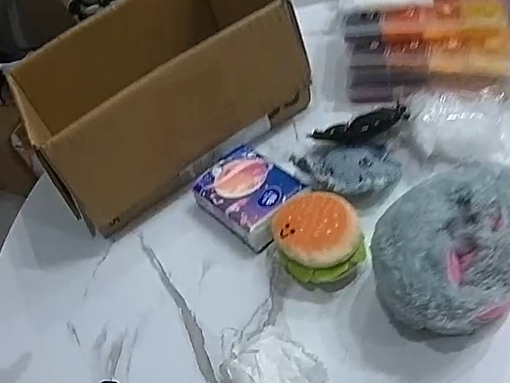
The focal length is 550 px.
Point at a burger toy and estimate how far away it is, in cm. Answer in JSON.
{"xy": [315, 227], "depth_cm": 31.1}
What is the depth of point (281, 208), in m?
0.34
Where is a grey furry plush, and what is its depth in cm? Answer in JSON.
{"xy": [467, 220], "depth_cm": 25.9}
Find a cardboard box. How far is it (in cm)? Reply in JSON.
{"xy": [137, 96], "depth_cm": 34.0}
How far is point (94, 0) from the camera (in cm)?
109.1
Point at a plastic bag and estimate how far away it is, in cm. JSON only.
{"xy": [269, 375], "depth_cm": 26.7}
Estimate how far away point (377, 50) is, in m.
0.39
